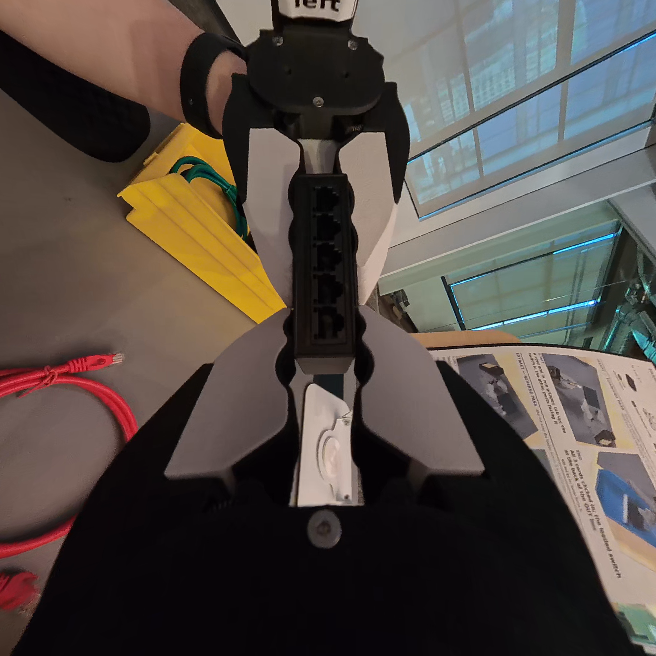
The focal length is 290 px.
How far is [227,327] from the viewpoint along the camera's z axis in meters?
0.385

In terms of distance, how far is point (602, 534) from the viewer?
0.312 metres

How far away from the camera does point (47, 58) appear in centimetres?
23.4

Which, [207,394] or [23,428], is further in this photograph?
[23,428]

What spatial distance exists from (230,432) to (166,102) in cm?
29.1

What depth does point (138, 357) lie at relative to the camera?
278 mm

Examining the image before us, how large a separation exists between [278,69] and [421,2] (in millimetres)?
2858

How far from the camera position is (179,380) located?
308 millimetres

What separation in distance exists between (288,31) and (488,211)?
372.1 centimetres

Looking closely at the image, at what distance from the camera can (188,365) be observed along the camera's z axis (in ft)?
1.055

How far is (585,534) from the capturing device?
0.312m

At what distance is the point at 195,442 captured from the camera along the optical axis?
0.227ft

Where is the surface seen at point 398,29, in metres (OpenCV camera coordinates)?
(0.508, -2.162, 2.084)

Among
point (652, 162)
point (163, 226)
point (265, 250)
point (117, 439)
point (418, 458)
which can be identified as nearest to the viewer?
point (418, 458)

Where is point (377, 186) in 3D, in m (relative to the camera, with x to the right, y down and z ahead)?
(0.025, -0.072, 0.147)

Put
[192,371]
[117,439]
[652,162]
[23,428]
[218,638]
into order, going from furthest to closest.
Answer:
[652,162]
[192,371]
[117,439]
[23,428]
[218,638]

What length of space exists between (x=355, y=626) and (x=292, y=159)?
16.5 centimetres

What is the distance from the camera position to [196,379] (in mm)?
88

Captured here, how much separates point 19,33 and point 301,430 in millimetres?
498

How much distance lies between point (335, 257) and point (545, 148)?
375.0 centimetres

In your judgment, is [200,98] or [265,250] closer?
[265,250]

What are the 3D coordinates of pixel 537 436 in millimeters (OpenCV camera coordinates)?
(265, 137, 367)

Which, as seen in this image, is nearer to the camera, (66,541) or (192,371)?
(66,541)
